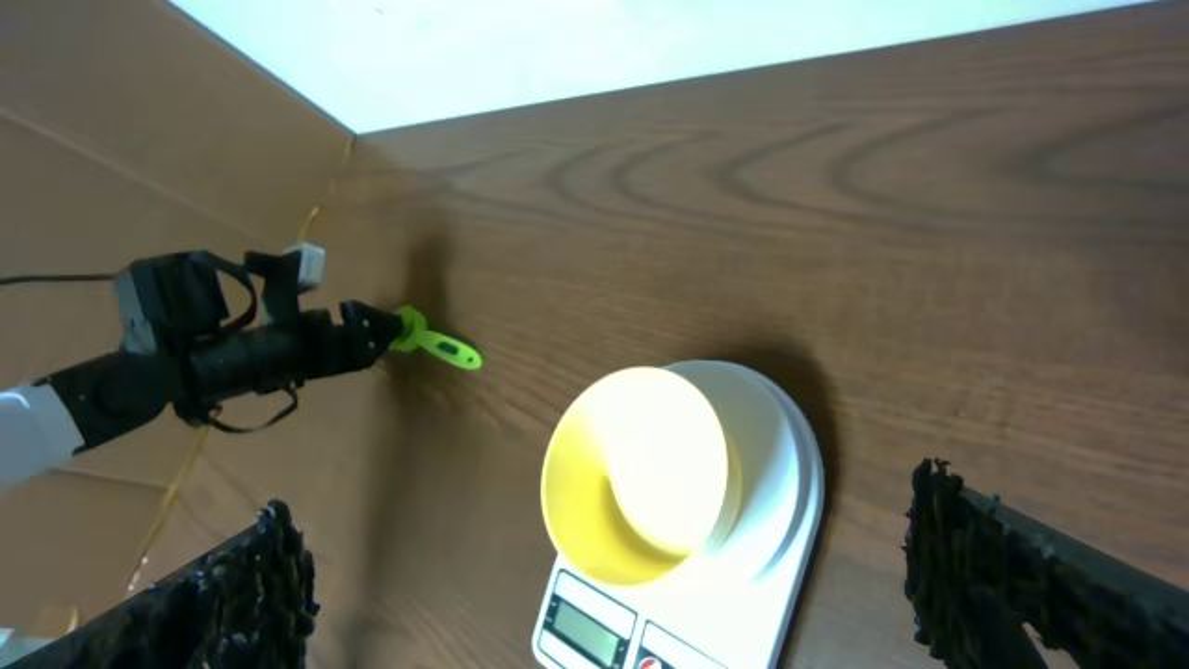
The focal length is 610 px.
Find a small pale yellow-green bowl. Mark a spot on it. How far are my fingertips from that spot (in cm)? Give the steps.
Where the fingertips would meet: at (587, 552), depth ≈ 9.5 cm
Small pale yellow-green bowl: at (641, 471), depth ≈ 36.6 cm
Ahead = object depth - fingertip depth = 36.6 - 9.5 = 27.1 cm
Right of the fingertips ≈ 3.2 cm
Down from the fingertips ≈ 5.0 cm
Distance = sqrt(ahead^2 + right^2 + down^2) = sqrt(27.1^2 + 3.2^2 + 5.0^2) = 27.7 cm
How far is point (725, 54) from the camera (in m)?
0.501
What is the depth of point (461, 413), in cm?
55.4
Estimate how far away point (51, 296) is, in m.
0.733
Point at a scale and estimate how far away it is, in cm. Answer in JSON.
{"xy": [703, 619], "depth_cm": 33.2}
